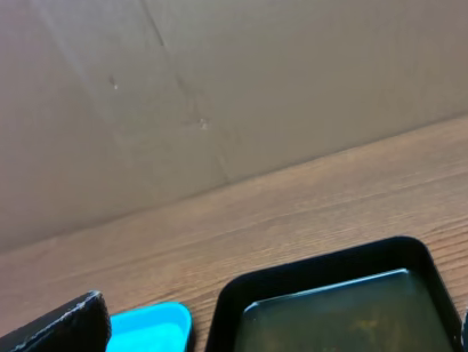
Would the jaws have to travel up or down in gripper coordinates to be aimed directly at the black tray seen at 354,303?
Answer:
Down.
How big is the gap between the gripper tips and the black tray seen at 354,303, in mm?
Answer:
250 mm.
